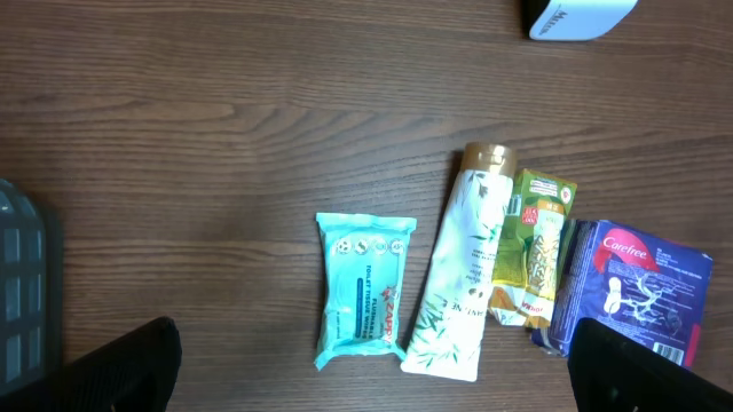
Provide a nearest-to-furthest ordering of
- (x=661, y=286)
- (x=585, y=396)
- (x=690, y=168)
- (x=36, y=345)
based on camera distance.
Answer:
1. (x=585, y=396)
2. (x=36, y=345)
3. (x=661, y=286)
4. (x=690, y=168)

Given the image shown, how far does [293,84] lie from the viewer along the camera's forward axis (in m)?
0.345

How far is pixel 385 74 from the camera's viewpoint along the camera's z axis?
14.10 inches

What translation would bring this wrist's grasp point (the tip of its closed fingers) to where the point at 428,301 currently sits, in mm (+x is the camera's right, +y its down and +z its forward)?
(53, 48, 227)

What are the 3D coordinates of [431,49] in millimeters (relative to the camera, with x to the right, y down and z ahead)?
(62, -156, 368)

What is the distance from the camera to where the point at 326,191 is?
341mm

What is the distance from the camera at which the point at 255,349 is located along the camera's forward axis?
1.052ft

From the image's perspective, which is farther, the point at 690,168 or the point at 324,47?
the point at 690,168

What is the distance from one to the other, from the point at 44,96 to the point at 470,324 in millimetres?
411

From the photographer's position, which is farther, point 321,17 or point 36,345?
point 321,17

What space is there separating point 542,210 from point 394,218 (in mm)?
126

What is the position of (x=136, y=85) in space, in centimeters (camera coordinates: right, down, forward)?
(-20.4, -10.7, 32.4)

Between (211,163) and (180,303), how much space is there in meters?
0.124

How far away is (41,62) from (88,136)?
0.075 meters

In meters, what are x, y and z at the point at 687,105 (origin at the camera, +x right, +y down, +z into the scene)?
(0.352, -0.112, 0.406)

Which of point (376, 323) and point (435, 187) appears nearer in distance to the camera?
point (376, 323)

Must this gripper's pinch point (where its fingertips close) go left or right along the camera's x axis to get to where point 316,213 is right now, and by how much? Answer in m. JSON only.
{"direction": "left", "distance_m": 0.046}

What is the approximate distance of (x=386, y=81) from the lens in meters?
0.358

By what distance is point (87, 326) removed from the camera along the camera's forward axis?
303mm

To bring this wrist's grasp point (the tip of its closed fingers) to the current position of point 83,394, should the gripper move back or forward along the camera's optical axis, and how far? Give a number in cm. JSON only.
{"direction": "back", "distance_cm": 3.5}

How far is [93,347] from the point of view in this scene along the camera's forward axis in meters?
0.303

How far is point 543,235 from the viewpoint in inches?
12.33

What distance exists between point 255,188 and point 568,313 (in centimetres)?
29.1

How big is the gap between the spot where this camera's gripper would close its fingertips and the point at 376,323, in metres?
0.223

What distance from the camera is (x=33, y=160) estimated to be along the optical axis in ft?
1.008

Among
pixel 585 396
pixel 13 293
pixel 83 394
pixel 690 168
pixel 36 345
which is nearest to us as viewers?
pixel 83 394

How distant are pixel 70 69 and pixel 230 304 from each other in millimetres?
246
